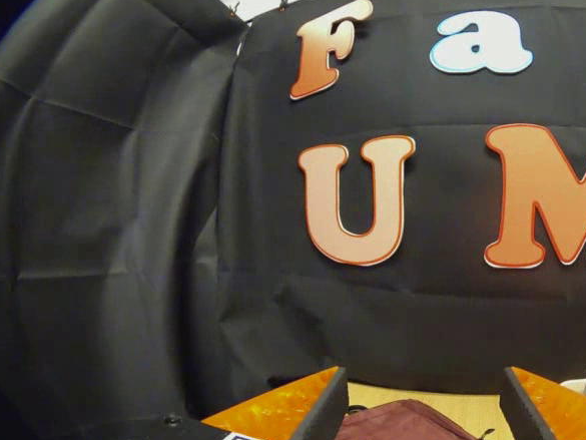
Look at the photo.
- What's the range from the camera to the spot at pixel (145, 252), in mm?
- Estimated at 803 mm.
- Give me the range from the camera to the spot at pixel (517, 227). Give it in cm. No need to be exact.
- Its depth is about 51 cm.
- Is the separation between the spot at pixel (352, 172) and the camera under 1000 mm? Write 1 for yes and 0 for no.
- 1
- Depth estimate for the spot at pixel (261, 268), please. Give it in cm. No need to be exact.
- The camera is 94 cm from the spot at pixel (261, 268).
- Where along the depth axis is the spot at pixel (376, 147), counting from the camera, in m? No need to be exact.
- It's roughly 0.71 m from the lens.
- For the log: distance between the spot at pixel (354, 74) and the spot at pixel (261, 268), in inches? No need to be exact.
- That's roughly 26 in.
